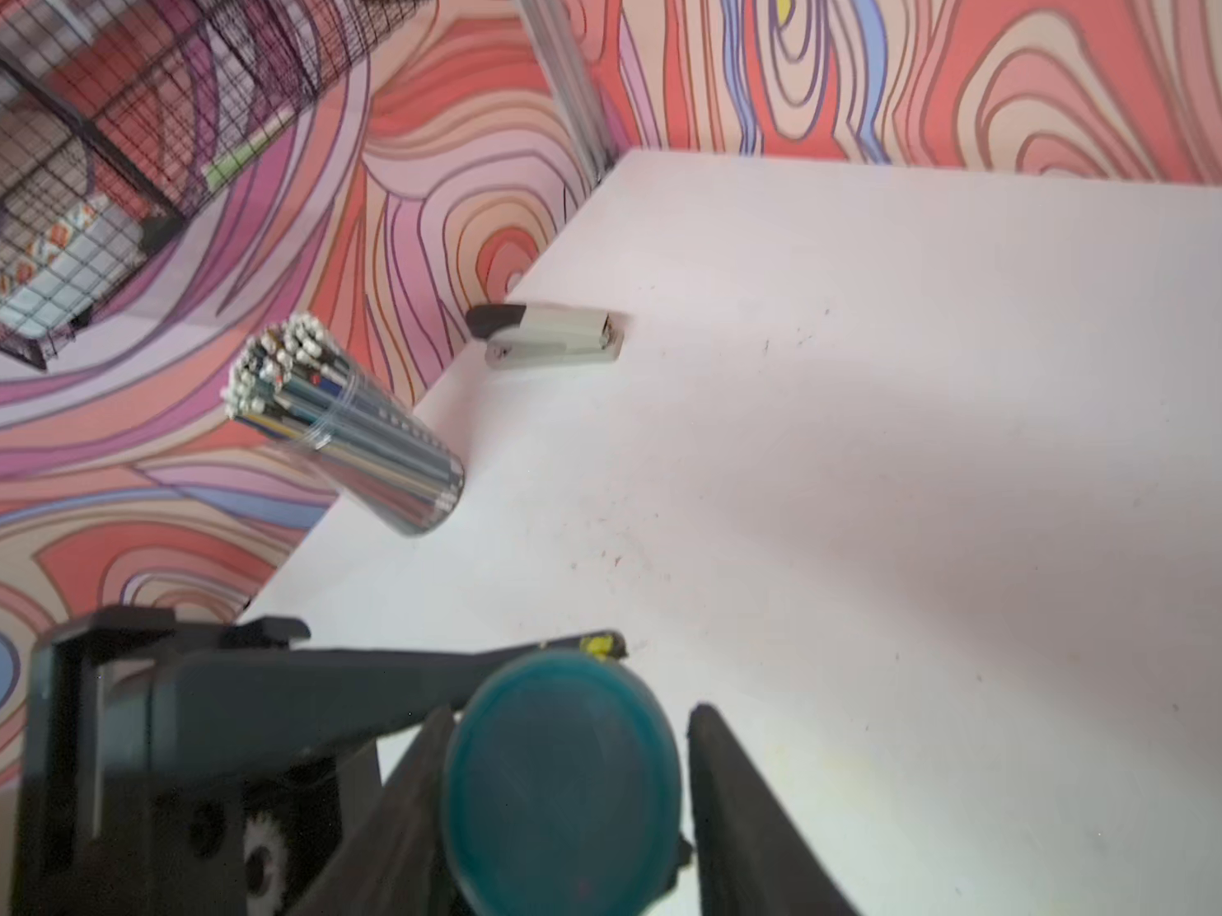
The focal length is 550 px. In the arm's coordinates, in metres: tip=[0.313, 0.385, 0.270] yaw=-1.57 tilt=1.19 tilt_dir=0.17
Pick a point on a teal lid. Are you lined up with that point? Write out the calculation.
Teal lid: at (558, 782)
Where the gripper would land, going straight down: (582, 736)
Gap right in the image ≈ 0.004 m
Gap up in the image ≈ -0.009 m
Image right, in the arm's axes = (cos(yaw), sin(yaw)) = (cos(-1.57), sin(-1.57)) = (0.001, -1.000)
Image up, in the arm's axes = (-sin(yaw), cos(yaw)) = (1.000, 0.001)
Move = gap right · image right + gap up · image up = 0.004 · (0.001, -1.000) + (-0.009) · (1.000, 0.001) = (-0.009, -0.004) m
Target = tip + move = (0.313, 0.385) + (-0.009, -0.004) = (0.304, 0.381) m
Length of the move = √((-0.009)² + (-0.004)²) = 0.010 m
Lined up (within 0.02 m)? 0.010 < 0.02, so yes
